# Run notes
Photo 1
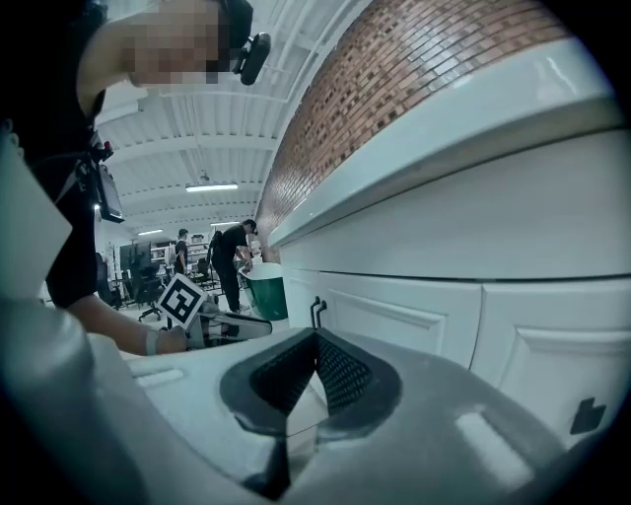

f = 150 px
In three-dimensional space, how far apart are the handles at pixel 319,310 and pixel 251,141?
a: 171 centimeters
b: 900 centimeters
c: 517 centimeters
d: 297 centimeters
d
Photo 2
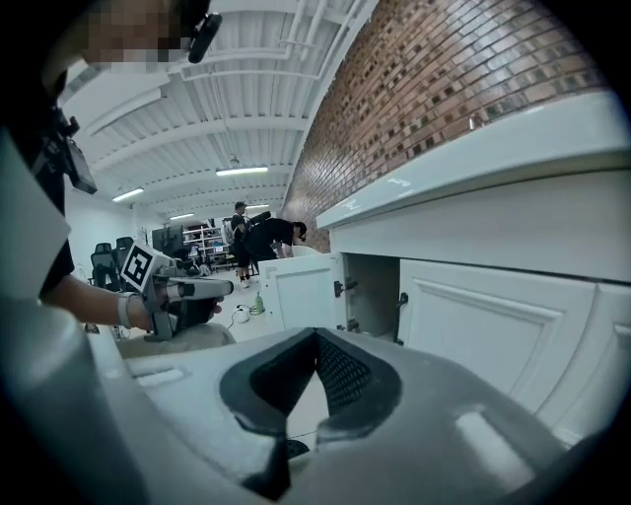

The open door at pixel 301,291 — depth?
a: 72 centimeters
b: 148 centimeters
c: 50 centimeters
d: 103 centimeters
c
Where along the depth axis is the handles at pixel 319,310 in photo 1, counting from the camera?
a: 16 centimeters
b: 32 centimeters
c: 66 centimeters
b
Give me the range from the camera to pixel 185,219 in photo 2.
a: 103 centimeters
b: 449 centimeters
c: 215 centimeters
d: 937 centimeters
b
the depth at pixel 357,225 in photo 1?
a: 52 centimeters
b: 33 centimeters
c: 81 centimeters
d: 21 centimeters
d
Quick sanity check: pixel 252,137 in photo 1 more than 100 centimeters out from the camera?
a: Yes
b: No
a
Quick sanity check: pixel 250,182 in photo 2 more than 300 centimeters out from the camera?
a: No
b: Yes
b
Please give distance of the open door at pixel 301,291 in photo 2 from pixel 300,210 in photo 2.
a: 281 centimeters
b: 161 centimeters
a
